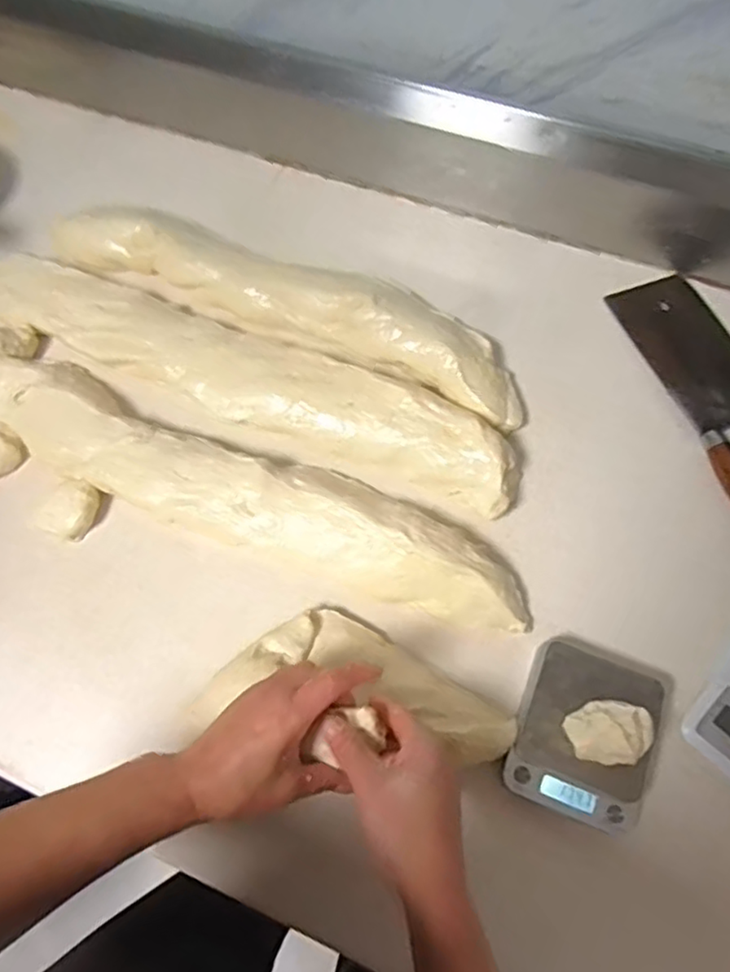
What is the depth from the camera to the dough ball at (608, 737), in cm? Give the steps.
Edges: (562, 730), (655, 730)
Real size across the line of sight ≈ 7.3 cm
Apparent size = 655 - 562 = 93 px
Focal length ≈ 650 px
Distance = focal length · real size / apparent size = 650 · 7.3 / 93 = 51.0 cm
